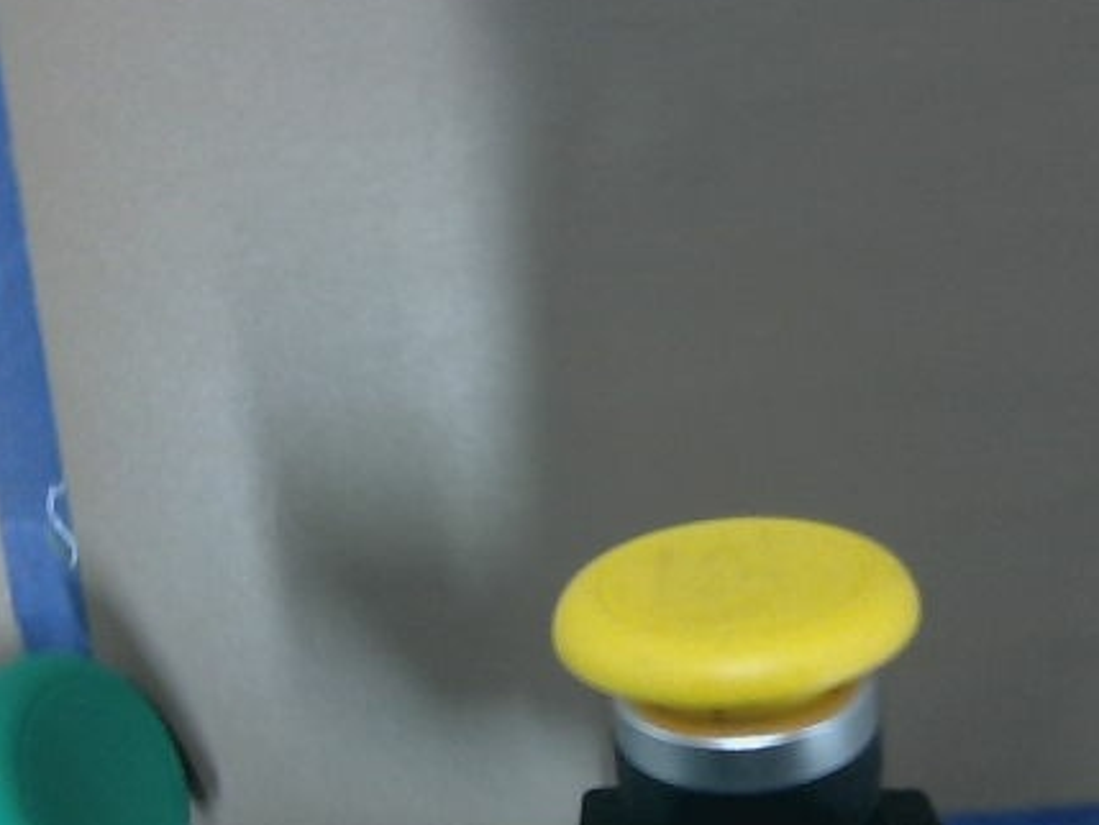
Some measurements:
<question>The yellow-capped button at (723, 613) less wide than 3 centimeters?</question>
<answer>No</answer>
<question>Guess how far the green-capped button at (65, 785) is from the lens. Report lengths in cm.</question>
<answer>15.0 centimeters</answer>
